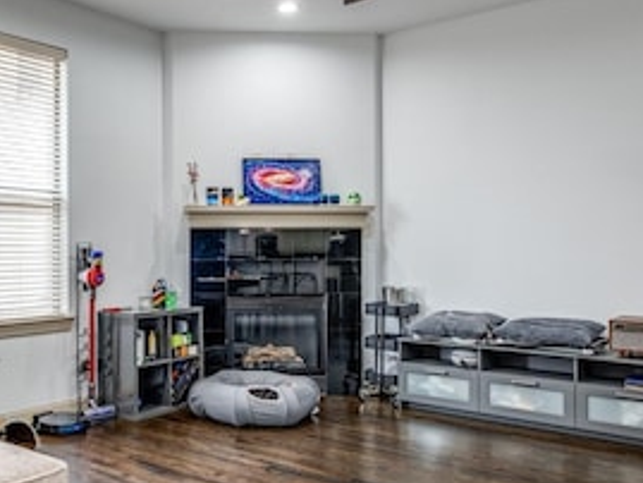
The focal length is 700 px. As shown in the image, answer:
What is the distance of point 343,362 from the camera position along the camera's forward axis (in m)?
6.00

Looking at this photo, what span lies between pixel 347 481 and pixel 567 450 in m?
1.64

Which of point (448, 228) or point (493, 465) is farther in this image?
point (448, 228)

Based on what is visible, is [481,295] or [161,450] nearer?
[161,450]

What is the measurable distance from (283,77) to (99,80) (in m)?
1.61

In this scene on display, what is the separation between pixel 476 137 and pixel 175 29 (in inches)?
103

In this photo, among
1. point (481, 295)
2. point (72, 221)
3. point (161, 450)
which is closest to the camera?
point (161, 450)

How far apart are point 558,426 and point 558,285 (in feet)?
3.51

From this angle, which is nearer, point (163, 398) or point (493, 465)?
point (493, 465)

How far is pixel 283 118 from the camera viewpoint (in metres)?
6.02

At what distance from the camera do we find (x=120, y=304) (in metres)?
5.34

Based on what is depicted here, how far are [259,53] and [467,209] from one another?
84.7 inches

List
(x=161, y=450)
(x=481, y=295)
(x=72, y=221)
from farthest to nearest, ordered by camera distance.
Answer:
(x=481, y=295), (x=72, y=221), (x=161, y=450)

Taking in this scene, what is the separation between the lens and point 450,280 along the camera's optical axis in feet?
19.6

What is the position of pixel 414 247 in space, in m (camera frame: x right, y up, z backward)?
(0.73, -0.05, -6.11)

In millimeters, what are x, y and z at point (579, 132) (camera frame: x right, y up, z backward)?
(1802, 783, -5522)

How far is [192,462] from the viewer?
399cm

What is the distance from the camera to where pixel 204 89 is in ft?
19.2

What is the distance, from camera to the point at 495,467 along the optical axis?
14.0 feet

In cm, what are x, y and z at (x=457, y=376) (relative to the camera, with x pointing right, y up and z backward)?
(95, -99, -536)

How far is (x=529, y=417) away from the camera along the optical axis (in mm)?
5109

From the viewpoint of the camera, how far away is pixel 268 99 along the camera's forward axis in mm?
6000

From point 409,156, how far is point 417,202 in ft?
1.30
